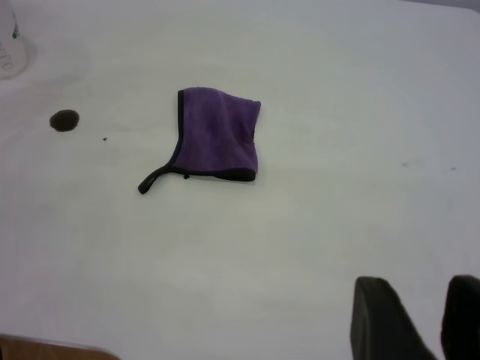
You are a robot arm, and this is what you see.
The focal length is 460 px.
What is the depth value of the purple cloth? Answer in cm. 57.4 cm
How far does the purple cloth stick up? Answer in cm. 1.7 cm
